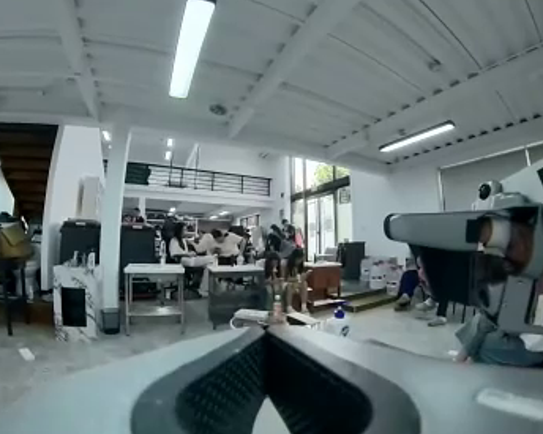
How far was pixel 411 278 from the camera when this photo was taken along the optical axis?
3671mm

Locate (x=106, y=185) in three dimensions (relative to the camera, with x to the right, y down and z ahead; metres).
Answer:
(-2.148, -0.412, 2.694)

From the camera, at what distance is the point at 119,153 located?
2.81 metres

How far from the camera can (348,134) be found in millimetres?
3932

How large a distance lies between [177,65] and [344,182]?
4454 mm

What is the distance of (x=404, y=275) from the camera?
3741 mm

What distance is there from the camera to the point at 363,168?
4831 millimetres

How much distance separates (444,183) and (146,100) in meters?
5.66

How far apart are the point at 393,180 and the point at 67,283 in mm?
6107

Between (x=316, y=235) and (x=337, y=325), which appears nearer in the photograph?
(x=337, y=325)

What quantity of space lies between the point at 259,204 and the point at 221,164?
131.3cm

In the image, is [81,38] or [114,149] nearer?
[81,38]

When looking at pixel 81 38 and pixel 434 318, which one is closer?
pixel 81 38

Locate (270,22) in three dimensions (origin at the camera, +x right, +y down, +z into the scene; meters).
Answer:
(0.016, -1.651, 1.692)

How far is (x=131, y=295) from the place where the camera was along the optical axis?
9.284 feet

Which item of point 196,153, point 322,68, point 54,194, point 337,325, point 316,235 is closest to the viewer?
point 337,325

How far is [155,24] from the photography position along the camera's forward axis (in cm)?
158.0

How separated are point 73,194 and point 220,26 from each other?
3.53 metres

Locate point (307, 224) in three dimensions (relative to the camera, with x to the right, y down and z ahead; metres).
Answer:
(0.896, 0.199, 5.976)

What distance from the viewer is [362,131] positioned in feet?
12.07

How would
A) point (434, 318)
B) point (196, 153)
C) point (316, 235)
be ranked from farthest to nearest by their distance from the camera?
point (316, 235) > point (196, 153) > point (434, 318)

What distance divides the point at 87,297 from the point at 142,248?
1.12 metres

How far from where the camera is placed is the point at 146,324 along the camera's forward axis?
2.79 metres
